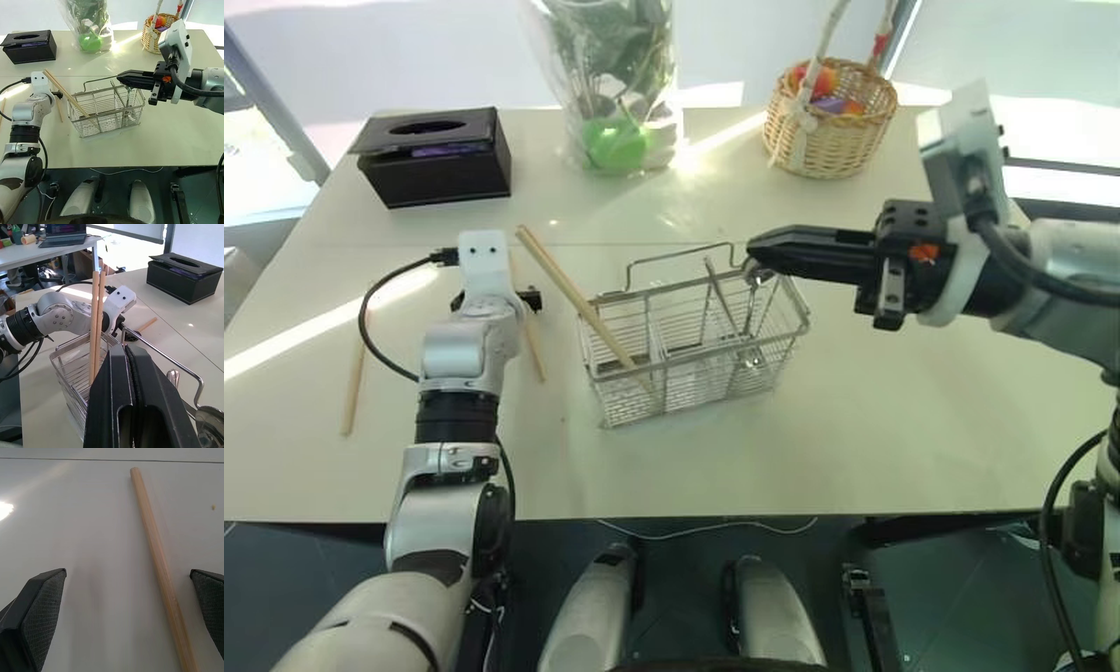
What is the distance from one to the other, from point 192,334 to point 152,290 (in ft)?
0.85

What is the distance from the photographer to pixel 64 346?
0.23 metres

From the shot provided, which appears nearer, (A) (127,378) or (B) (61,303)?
(A) (127,378)

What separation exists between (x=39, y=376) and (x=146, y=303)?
1.313 feet

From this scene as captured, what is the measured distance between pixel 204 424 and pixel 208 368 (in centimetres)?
25.8

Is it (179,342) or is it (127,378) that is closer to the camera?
(127,378)

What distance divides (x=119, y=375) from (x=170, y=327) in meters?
0.46

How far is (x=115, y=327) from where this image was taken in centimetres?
38.8

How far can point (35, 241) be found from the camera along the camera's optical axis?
139.0 cm

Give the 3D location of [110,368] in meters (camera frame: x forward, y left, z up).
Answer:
(0.071, 0.001, -0.012)

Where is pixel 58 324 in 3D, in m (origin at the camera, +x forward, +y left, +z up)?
(0.300, 0.090, 0.018)

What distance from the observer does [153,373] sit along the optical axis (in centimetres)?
7.1

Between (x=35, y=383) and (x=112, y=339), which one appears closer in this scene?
(x=112, y=339)

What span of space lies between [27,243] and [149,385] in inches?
63.72

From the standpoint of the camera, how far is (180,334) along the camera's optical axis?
47.9cm

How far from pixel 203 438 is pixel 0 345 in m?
0.29

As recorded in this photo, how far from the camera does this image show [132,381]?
0.07 m

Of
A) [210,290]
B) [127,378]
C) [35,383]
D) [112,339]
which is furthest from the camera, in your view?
[210,290]

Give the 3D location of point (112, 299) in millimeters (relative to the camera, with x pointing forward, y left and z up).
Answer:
(369, -1, 73)

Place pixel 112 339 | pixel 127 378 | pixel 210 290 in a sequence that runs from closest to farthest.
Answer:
pixel 127 378 < pixel 112 339 < pixel 210 290

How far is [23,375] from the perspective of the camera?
370 mm

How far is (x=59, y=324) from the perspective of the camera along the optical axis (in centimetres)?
30.0

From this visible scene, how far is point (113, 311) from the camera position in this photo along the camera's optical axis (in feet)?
1.19
